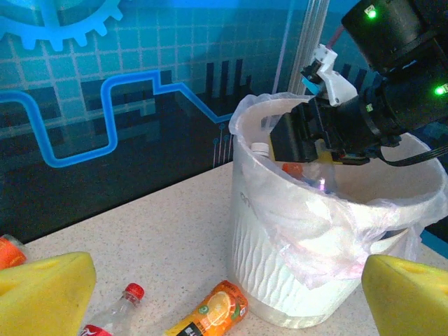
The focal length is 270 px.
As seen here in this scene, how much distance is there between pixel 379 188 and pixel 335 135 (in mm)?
208

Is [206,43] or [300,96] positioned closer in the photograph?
[300,96]

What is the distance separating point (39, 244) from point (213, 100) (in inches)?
18.84

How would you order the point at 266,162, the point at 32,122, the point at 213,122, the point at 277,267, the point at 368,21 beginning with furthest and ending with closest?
the point at 213,122
the point at 32,122
the point at 277,267
the point at 266,162
the point at 368,21

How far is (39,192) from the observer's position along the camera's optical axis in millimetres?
500

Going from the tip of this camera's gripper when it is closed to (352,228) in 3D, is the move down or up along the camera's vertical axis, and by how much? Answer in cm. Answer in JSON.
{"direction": "down", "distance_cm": 2.2}

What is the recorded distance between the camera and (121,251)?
53.2 centimetres

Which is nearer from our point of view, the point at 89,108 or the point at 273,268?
the point at 273,268

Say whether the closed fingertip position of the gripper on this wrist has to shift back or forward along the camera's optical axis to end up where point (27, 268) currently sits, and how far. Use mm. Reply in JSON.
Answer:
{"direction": "back", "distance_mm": 17}

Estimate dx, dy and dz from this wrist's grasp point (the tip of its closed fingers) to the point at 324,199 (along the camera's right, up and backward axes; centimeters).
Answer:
(9.4, 0.4, -16.4)

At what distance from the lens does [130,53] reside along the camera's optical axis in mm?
480

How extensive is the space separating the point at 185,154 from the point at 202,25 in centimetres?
29.4

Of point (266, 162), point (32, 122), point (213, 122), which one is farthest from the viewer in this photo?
point (213, 122)

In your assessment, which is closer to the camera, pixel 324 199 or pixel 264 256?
pixel 324 199

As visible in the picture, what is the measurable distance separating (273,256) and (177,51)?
1.382ft

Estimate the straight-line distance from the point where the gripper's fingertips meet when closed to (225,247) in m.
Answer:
0.490

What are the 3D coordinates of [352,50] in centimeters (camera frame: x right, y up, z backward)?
(32.1, 29.2, -67.4)

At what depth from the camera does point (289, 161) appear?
342 mm

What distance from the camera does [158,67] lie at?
527 mm

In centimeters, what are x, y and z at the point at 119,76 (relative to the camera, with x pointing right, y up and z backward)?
(-18.8, 16.4, -48.8)

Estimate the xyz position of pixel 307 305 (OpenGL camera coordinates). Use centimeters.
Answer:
(11.9, -19.7, -38.7)

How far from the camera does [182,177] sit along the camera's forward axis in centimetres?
72.5

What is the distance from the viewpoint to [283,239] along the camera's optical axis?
0.973 ft

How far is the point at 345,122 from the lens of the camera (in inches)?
11.13

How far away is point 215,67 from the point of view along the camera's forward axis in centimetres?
61.4

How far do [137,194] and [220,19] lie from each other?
1.412 feet

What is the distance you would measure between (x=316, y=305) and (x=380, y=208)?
0.210m
